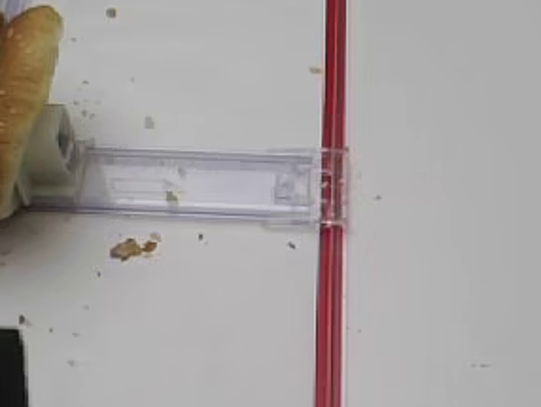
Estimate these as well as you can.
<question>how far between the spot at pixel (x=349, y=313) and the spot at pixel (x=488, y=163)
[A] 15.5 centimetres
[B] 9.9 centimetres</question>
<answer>B</answer>
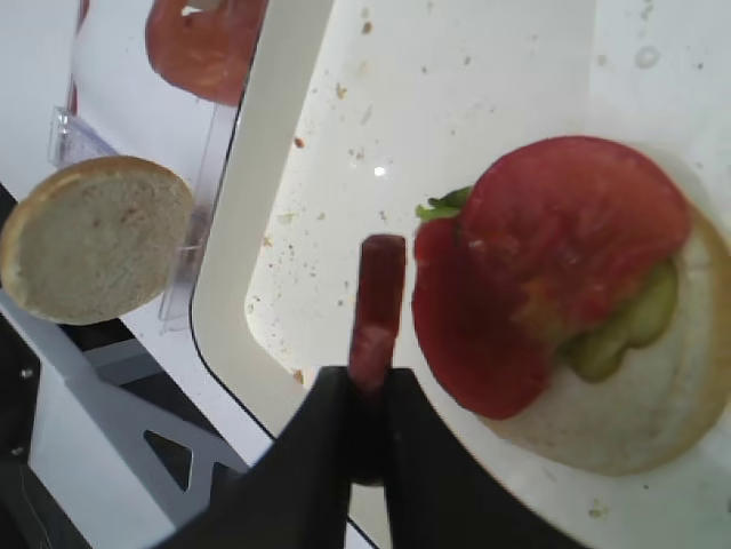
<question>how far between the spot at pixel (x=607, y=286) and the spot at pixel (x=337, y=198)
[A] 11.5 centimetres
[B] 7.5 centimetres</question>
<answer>A</answer>
